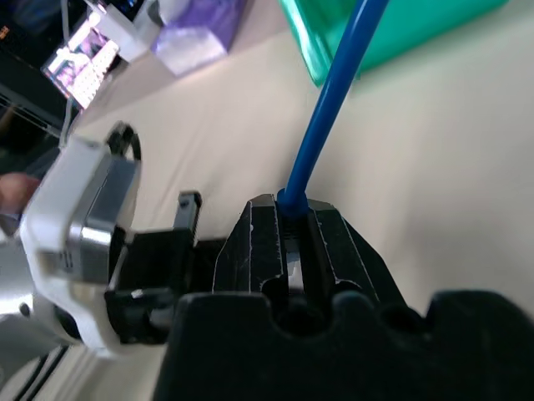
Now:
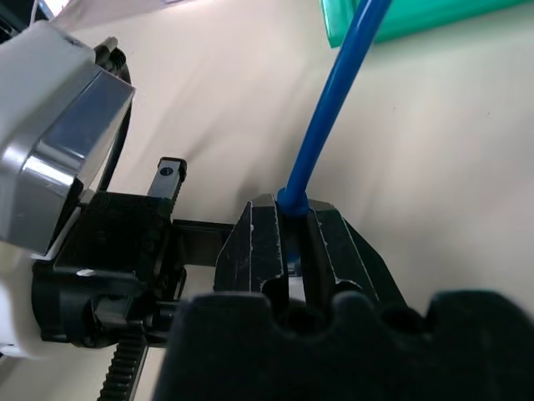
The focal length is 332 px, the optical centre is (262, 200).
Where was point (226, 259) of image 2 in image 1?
on the gripper
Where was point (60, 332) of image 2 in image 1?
moved
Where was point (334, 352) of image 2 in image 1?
on the gripper
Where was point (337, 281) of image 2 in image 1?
on the gripper
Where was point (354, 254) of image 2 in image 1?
on the gripper
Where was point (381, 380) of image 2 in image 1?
on the gripper
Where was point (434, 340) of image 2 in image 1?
on the gripper
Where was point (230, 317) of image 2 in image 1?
on the gripper
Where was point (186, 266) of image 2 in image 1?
hidden
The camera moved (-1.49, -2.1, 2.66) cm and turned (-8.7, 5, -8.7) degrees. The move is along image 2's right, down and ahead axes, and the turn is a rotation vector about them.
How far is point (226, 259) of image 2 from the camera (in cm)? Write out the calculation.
Match in image 1: it moves with the camera, so can't triangulate
Depth: about 7.9 cm
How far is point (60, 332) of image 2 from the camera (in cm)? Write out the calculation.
Match in image 1: it moved, so can't triangulate
Depth: about 10.3 cm
